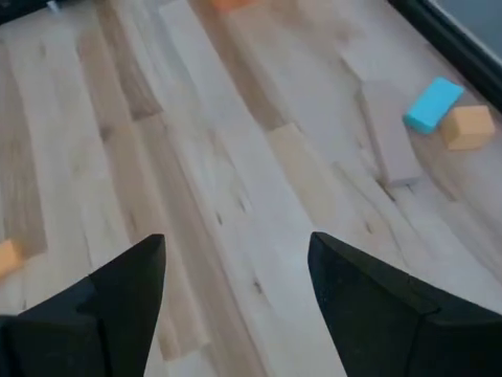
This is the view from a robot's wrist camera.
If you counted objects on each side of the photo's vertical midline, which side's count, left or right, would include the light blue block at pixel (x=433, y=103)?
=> right
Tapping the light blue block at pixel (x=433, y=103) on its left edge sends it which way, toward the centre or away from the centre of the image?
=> away from the centre
